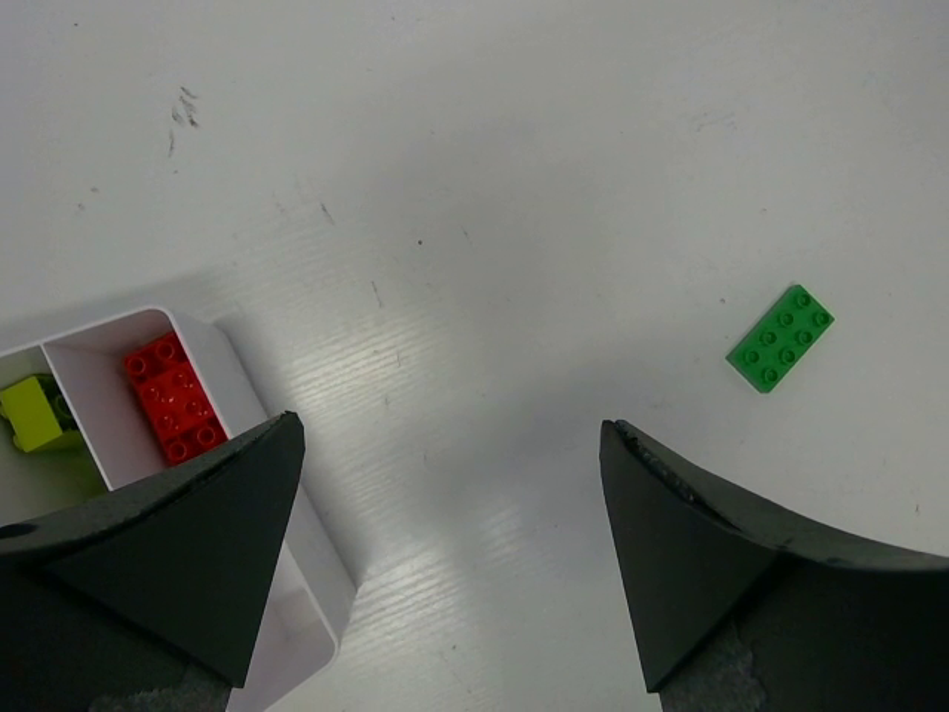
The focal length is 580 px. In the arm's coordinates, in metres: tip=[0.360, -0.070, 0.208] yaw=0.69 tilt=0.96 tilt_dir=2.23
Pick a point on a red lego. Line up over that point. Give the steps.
Red lego: at (166, 384)
Going straight down, the gripper lands at: (451, 416)
Gap right in the image ≈ -0.144 m
Gap up in the image ≈ 0.015 m
Image right, in the arm's axes = (cos(yaw), sin(yaw)) = (cos(0.69), sin(0.69)) = (0.771, 0.637)
Image up, in the arm's axes = (-sin(yaw), cos(yaw)) = (-0.637, 0.771)
Move = gap right × image right + gap up × image up = -0.144 × (0.771, 0.637) + 0.015 × (-0.637, 0.771) = (-0.121, -0.080) m
New position = tip + move = (0.360, -0.070) + (-0.121, -0.080) = (0.239, -0.150) m
Distance to move = √((-0.121)² + (-0.080)²) = 0.145 m
Already lined up (within 0.02 m)? 0.145 ≥ 0.02, so no
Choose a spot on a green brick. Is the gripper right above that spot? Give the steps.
Green brick: at (795, 322)
Going straight down, the gripper lands at: (451, 416)
Gap right in the image ≈ 0.209 m
Gap up in the image ≈ 0.058 m
Image right, in the arm's axes = (cos(yaw), sin(yaw)) = (cos(0.69), sin(0.69)) = (0.771, 0.637)
Image up, in the arm's axes = (-sin(yaw), cos(yaw)) = (-0.637, 0.771)
Move = gap right × image right + gap up × image up = 0.209 × (0.771, 0.637) + 0.058 × (-0.637, 0.771) = (0.124, 0.178) m
New position = tip + move = (0.360, -0.070) + (0.124, 0.178) = (0.484, 0.108) m
Distance to move = √(0.124² + 0.178²) = 0.217 m
Lined up (within 0.02 m)? 0.217 ≥ 0.02, so no
